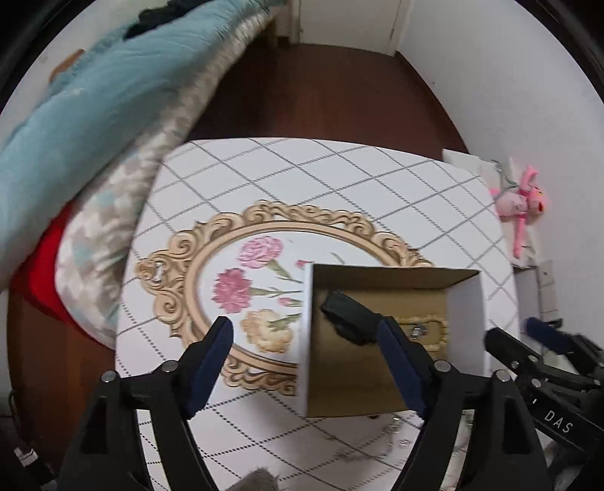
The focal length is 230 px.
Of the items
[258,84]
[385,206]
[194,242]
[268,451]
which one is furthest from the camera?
[258,84]

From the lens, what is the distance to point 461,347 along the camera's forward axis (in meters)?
0.193

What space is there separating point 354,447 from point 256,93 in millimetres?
1408

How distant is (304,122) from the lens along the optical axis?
94.3cm

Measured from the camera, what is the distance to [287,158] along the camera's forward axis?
29.6 cm

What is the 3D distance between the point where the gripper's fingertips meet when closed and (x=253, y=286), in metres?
0.119

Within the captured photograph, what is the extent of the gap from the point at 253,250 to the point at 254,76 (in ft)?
4.623

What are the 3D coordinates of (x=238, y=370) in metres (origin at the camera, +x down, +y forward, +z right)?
(0.115, 0.207, -0.066)

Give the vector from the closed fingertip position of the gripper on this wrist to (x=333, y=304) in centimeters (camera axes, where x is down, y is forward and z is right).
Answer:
(0.3, 4.9, 2.3)

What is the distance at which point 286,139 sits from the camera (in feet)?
1.016

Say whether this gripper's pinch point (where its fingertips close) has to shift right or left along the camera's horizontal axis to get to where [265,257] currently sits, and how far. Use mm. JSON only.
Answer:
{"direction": "left", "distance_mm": 41}

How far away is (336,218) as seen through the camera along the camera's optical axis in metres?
0.268

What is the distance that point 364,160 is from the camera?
30.3cm

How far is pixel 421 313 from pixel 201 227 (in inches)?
10.83

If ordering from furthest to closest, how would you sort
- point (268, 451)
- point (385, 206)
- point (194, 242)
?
1. point (385, 206)
2. point (194, 242)
3. point (268, 451)

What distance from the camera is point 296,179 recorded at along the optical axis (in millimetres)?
285

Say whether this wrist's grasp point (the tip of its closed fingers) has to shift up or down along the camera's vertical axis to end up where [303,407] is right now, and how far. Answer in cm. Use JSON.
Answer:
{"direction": "down", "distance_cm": 7.1}

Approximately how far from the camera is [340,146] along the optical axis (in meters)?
0.309

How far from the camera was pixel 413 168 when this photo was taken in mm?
305

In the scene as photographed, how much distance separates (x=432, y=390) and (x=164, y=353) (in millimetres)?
252

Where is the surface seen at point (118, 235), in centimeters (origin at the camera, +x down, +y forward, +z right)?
(-3.0, 26.1, -27.3)

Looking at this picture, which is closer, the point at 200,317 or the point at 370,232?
the point at 200,317

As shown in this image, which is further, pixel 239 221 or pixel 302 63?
pixel 302 63

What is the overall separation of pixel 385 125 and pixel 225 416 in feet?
4.072

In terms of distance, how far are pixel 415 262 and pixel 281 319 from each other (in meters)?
0.168

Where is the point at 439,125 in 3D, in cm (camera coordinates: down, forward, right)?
(-76.9, 103.5, 80.1)

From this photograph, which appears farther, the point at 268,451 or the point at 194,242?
the point at 194,242
